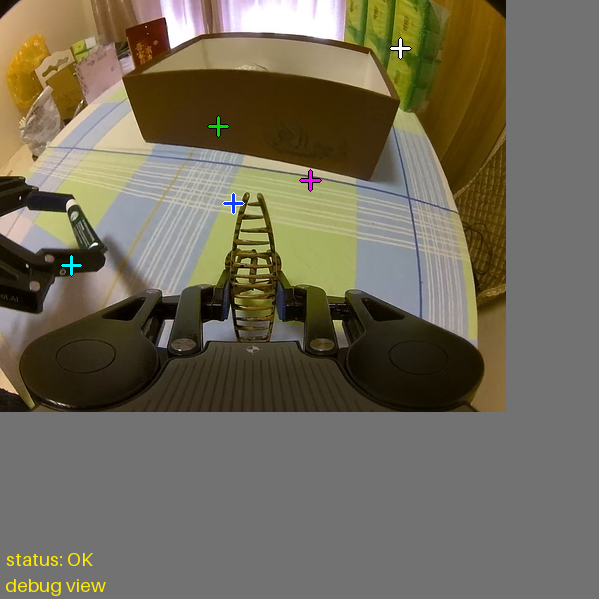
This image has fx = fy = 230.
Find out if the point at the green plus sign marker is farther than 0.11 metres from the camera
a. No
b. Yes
b
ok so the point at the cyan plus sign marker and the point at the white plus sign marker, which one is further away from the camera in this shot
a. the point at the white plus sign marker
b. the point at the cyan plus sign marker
a
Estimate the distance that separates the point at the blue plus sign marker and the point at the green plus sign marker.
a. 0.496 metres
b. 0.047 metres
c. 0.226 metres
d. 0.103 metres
d
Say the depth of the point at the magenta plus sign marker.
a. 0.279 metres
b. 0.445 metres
a
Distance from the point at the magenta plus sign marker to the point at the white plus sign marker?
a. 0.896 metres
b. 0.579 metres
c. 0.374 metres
c
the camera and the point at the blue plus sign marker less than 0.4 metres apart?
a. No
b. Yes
b
